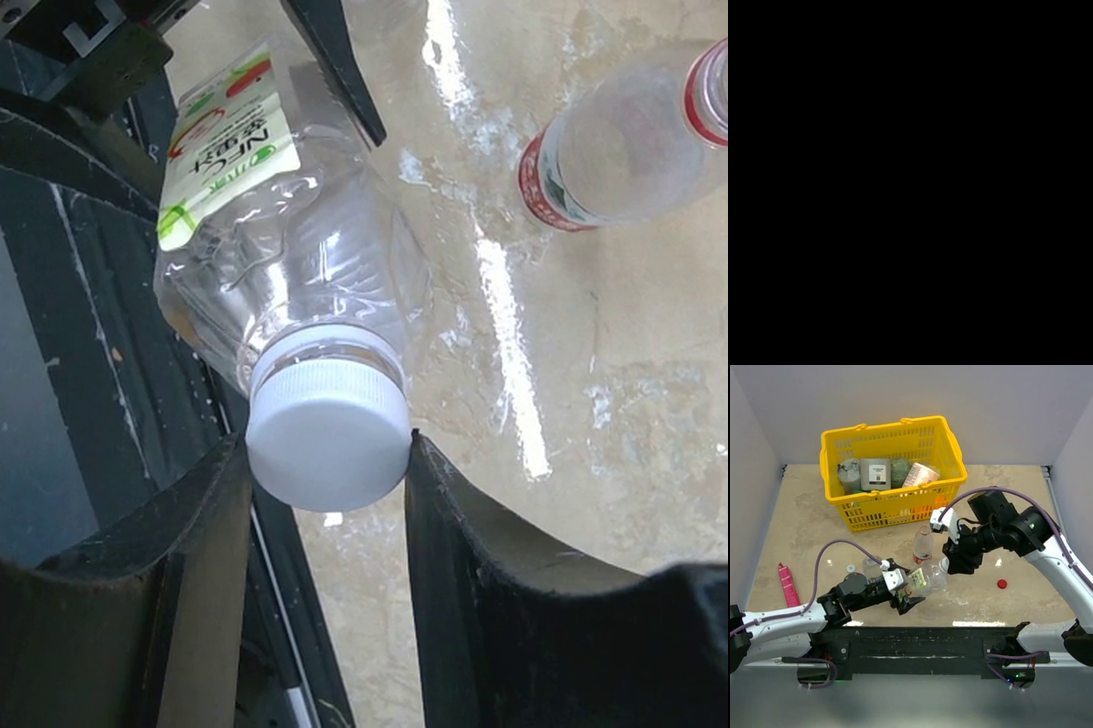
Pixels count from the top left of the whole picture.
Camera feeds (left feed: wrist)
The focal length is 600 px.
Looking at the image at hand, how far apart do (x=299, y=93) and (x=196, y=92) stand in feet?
0.26

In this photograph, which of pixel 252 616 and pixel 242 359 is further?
pixel 252 616

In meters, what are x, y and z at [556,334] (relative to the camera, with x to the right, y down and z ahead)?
(0.127, -0.020, 0.404)

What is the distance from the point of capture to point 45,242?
40.5cm

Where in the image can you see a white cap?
(326,433)

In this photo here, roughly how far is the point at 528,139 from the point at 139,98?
25.8 centimetres

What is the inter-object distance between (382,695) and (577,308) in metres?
0.32

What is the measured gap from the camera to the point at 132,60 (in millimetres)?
219

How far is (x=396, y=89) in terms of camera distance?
385mm

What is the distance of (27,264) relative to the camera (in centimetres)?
40.8

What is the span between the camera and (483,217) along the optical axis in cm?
39.5

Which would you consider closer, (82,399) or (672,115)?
(672,115)

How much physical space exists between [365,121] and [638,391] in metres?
0.28

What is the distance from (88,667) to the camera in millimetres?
50

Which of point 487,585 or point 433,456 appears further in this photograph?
point 433,456

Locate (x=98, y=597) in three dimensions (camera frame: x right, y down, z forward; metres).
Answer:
(-0.020, 0.018, 0.044)

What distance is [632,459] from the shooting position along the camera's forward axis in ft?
1.36

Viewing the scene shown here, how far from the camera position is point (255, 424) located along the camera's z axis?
13.3 centimetres
